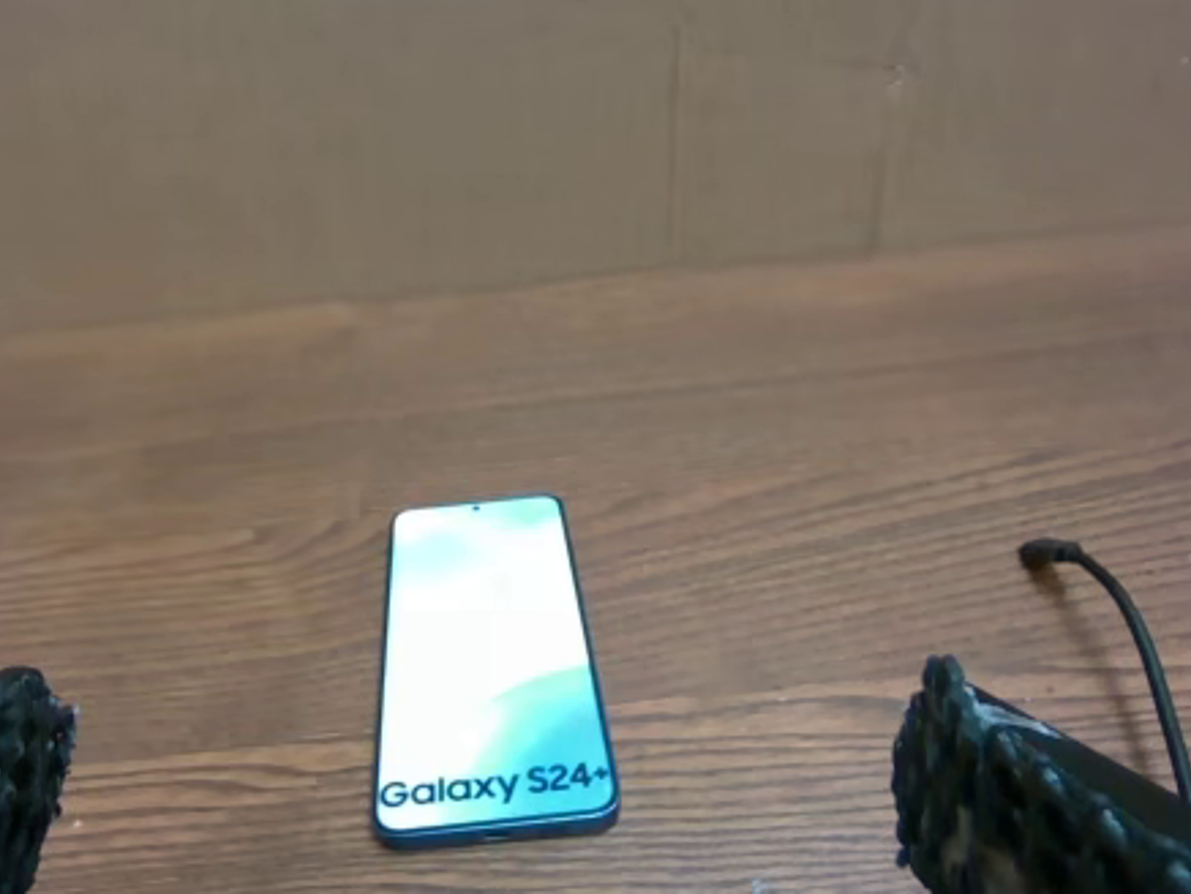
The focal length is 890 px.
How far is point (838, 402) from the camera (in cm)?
45.7
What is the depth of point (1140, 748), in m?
0.272
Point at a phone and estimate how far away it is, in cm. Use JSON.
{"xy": [494, 742], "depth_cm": 28.1}
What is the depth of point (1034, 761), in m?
0.075
